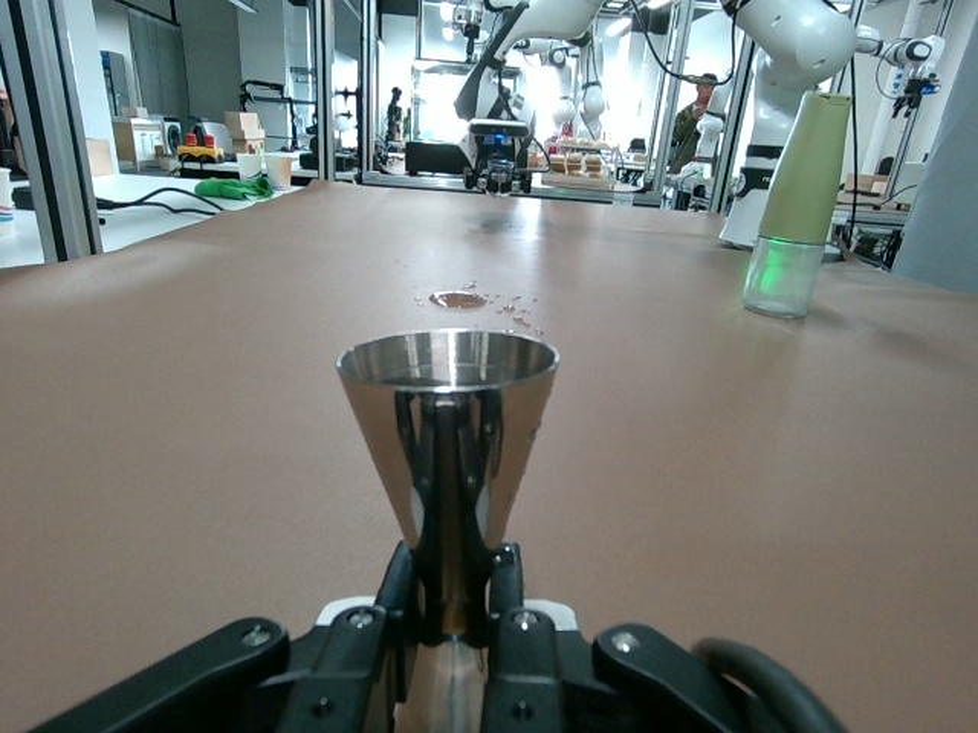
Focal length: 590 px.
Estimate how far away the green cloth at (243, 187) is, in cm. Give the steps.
Real size ≈ 17.1 cm
Edge pixels: (194, 191), (271, 186)
Size in the image = √((271 − 194)² + (191 − 186)²) = 77 px
Depth = focal length × real size ÷ size in the image = 590 × 17.1 ÷ 77 = 131.0 cm
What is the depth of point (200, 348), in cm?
44.2
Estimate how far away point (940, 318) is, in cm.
72.2
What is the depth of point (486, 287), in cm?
68.7
